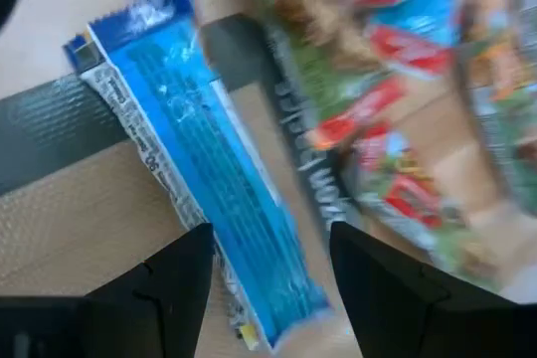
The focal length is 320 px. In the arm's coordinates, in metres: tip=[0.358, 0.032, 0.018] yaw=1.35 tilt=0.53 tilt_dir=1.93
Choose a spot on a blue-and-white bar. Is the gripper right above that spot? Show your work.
Blue-and-white bar: at (206, 194)
Spot straight below the gripper: (273, 237)
Gap right in the picture: about -0.023 m
Gap up in the picture: about 0.015 m
Picture right, in the arm's axes = (cos(yaw), sin(yaw)) = (cos(1.35), sin(1.35)) = (0.219, 0.976)
Picture up, in the arm's axes = (-sin(yaw), cos(yaw)) = (-0.976, 0.219)
Move = gap right * picture right + gap up * picture up = -0.023 * (0.219, 0.976) + 0.015 * (-0.976, 0.219) = (-0.020, -0.019) m
New position = tip + move = (0.358, 0.032) + (-0.020, -0.019) = (0.338, 0.013) m
Distance to move = sqrt((-0.020)^2 + (-0.019)^2) = 0.028 m
Lined up (within 0.02 m)? 0.028 >= 0.02, so no
